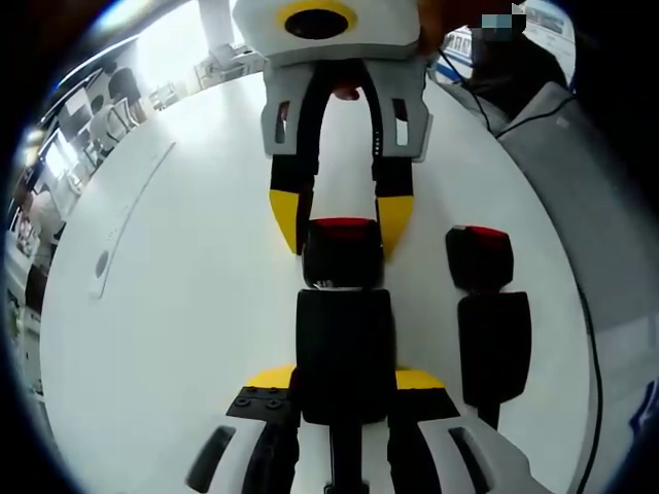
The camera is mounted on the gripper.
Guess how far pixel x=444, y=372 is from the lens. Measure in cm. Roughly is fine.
~12 centimeters.
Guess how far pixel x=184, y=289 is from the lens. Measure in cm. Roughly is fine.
~15 centimeters.
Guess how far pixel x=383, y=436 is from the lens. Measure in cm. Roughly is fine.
~10 centimeters.
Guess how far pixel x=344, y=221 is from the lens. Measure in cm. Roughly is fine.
~14 centimeters.
